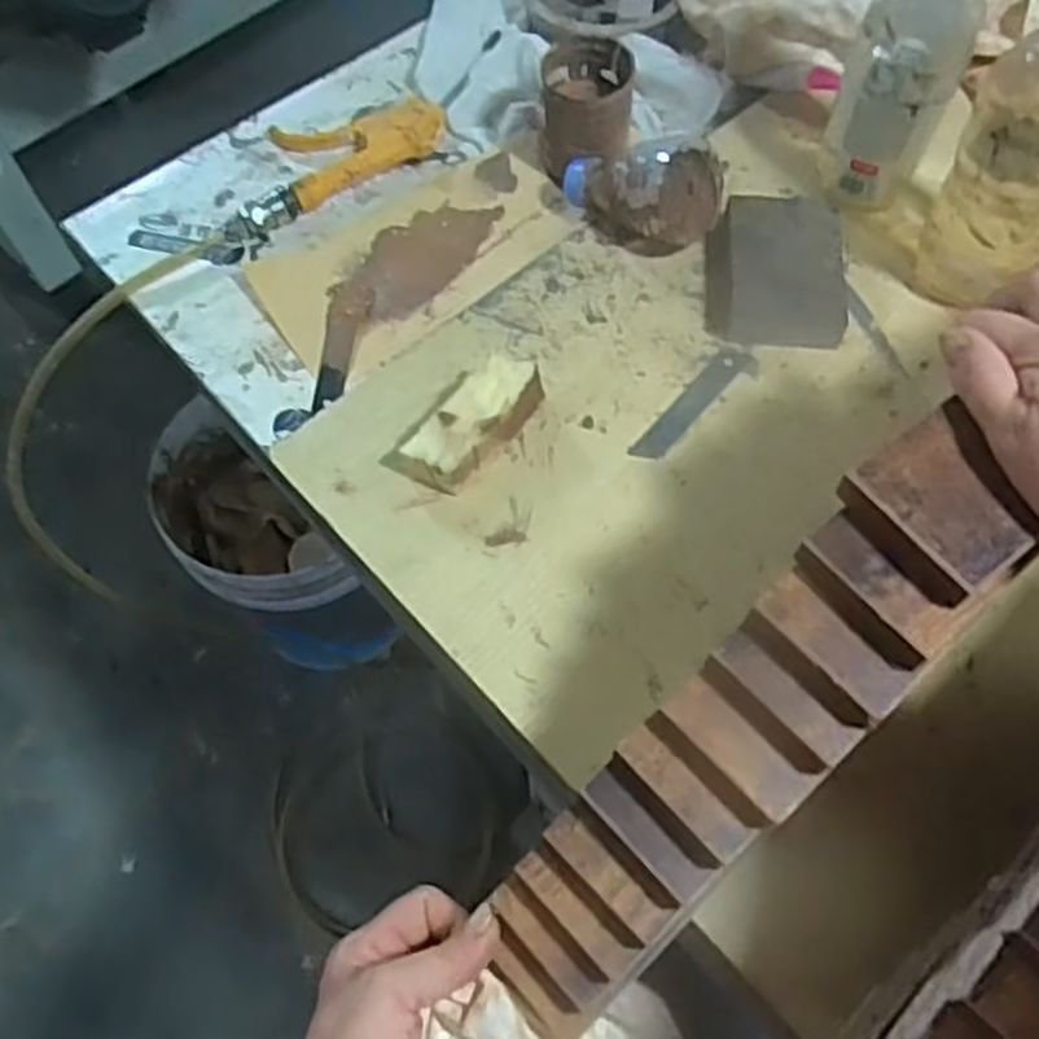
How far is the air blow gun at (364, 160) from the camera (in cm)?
66.9
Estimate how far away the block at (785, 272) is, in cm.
59.8
